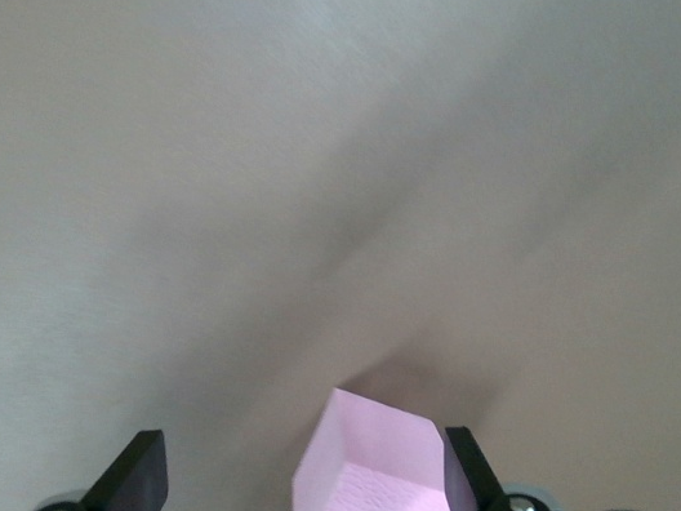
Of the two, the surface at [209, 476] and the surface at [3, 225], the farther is the surface at [209, 476].
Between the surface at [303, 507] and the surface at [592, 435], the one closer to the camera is the surface at [303, 507].
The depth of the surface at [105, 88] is 21.8 centimetres.
